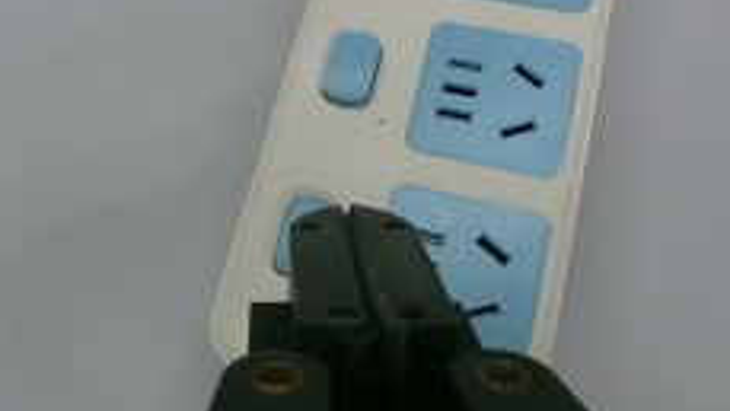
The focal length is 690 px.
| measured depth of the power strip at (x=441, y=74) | 162 mm. |
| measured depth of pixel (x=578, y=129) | 158 mm. |
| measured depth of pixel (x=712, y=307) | 175 mm. |
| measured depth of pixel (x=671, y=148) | 188 mm. |
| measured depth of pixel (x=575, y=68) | 162 mm. |
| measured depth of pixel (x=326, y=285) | 90 mm. |
